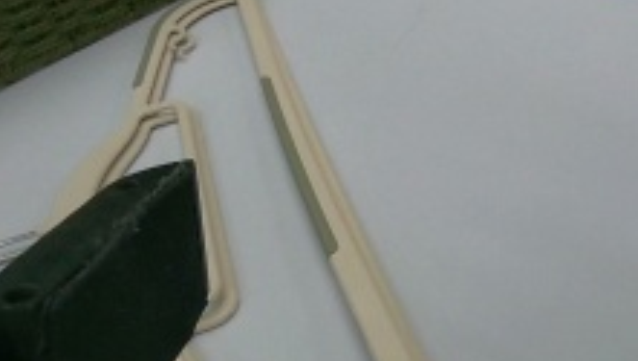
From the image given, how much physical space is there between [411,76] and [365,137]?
0.058 m

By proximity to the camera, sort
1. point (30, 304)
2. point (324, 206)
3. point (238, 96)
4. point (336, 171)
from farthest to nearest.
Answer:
point (238, 96) → point (336, 171) → point (324, 206) → point (30, 304)

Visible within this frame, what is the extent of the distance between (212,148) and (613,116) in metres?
0.213

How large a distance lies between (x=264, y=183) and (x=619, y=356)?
0.593 ft

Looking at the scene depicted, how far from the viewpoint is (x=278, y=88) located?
0.367 meters

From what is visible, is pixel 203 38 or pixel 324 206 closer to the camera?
pixel 324 206

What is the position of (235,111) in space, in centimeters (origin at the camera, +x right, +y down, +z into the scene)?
(-4.6, -4.0, 36.9)

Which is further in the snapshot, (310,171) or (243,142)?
(243,142)

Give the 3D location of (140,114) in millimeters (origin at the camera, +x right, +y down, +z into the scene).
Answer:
(-97, -38, 368)

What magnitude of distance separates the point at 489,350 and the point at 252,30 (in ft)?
0.890

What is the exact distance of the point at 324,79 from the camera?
0.376 meters

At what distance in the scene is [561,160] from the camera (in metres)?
0.289

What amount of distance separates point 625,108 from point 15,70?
37.2 cm

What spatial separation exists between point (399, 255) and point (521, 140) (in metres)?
0.094

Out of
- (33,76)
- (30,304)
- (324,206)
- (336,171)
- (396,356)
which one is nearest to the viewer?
(30,304)

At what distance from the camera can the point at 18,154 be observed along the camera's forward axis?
373 millimetres

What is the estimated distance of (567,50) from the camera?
0.354m

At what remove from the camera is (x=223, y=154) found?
1.119ft

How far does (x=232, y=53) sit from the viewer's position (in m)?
0.418

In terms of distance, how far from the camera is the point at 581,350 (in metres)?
0.219

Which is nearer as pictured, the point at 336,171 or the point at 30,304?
the point at 30,304

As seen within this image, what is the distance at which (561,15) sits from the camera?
384 mm

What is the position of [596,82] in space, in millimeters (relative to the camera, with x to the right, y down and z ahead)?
(154, -55, 328)
